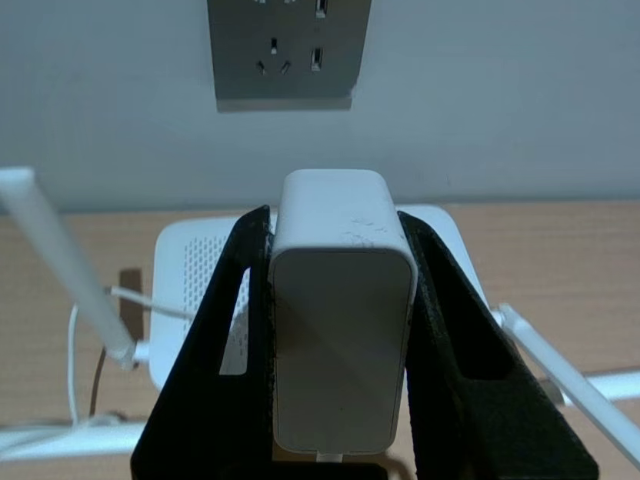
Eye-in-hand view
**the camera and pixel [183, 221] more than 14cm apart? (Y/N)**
Y.

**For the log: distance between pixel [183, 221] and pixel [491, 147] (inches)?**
Around 8.4in.

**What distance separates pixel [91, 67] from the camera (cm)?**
Roughly 26.0cm from the viewpoint.

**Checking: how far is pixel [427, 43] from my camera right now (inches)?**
Looks like 11.1in.

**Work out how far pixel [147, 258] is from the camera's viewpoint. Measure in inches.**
I'd say 13.0in.

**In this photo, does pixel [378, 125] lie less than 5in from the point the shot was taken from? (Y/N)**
N.

